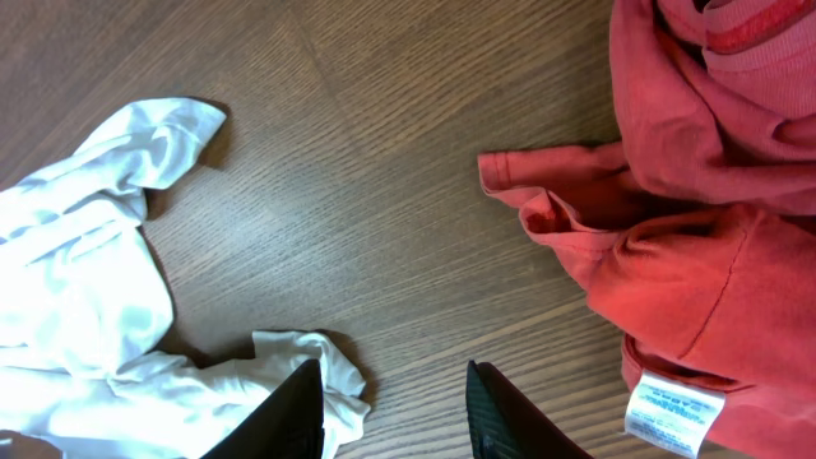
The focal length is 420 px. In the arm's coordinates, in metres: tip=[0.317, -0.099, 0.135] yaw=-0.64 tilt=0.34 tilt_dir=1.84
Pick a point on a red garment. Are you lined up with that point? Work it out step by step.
Red garment: pixel (655, 260)
Where the gripper would land: (475, 234)
Gap right in the image ≈ 0.075 m
Gap up in the image ≈ 0.008 m (as if seen from straight overhead; perspective puts the point's pixel below the landing spot)
Image right, in the arm's axes = (cos(yaw), sin(yaw)) = (cos(-0.64), sin(-0.64)) = (0.802, -0.597)
Image up, in the arm's axes = (-sin(yaw), cos(yaw)) = (0.597, 0.802)
Move = gap right · image right + gap up · image up = 0.075 · (0.802, -0.597) + 0.008 · (0.597, 0.802) = (0.065, -0.038) m
New position = tip + move = (0.317, -0.099) + (0.065, -0.038) = (0.382, -0.137) m
Length of the move = √(0.065² + (-0.038)²) = 0.075 m
Lined up (within 0.02 m)? 0.075 ≥ 0.02, so no
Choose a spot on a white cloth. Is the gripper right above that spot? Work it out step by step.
White cloth: pixel (117, 402)
Where the gripper would land: (475, 234)
Gap right in the image ≈ -0.291 m
Gap up in the image ≈ -0.165 m
Image right, in the arm's axes = (cos(yaw), sin(yaw)) = (cos(-0.64), sin(-0.64)) = (0.802, -0.597)
Image up, in the arm's axes = (-sin(yaw), cos(yaw)) = (0.597, 0.802)
Move = gap right · image right + gap up · image up = -0.291 · (0.802, -0.597) + (-0.165) · (0.597, 0.802) = (-0.332, 0.041) m
New position = tip + move = (0.317, -0.099) + (-0.332, 0.041) = (-0.015, -0.058) m
Length of the move = √((-0.332)² + 0.041²) = 0.335 m
Lined up (within 0.02 m)? 0.335 ≥ 0.02, so no
